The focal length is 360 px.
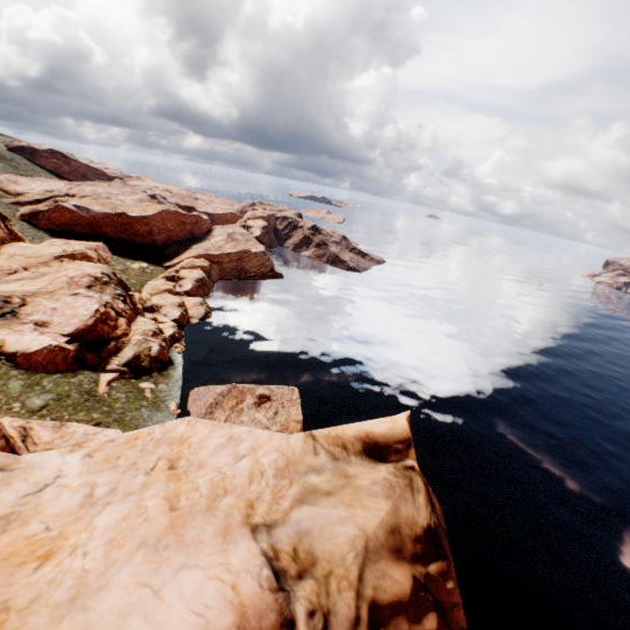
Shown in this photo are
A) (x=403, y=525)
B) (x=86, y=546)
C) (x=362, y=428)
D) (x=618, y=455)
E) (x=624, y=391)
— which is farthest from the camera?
(x=624, y=391)

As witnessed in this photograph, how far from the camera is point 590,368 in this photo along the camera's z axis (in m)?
75.1

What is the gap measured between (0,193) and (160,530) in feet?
303

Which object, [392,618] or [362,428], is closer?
[392,618]

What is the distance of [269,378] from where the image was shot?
4924 centimetres

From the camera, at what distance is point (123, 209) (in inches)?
3073

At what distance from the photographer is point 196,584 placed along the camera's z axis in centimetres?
759

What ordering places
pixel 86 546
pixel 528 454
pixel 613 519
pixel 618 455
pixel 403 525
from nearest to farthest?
pixel 86 546 → pixel 403 525 → pixel 613 519 → pixel 528 454 → pixel 618 455

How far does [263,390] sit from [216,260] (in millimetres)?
42781

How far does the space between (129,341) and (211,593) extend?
4233 cm

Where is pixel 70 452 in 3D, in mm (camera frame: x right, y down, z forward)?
(-7092, 4010, 10244)

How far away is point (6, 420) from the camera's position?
974 inches

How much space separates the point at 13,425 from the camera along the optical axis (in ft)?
79.0

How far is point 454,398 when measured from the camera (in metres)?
53.9

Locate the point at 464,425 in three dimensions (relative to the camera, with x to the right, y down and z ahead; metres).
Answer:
(19.79, 14.69, 48.39)

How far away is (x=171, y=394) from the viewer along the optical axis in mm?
41620

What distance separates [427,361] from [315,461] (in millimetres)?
55525

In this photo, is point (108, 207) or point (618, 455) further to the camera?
point (108, 207)

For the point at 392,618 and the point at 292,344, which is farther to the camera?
the point at 292,344

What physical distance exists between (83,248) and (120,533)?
62234mm

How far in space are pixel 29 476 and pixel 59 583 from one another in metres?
3.44

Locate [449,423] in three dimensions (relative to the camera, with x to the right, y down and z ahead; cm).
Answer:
(1772, 1443, 4795)

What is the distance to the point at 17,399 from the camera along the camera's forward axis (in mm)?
31607
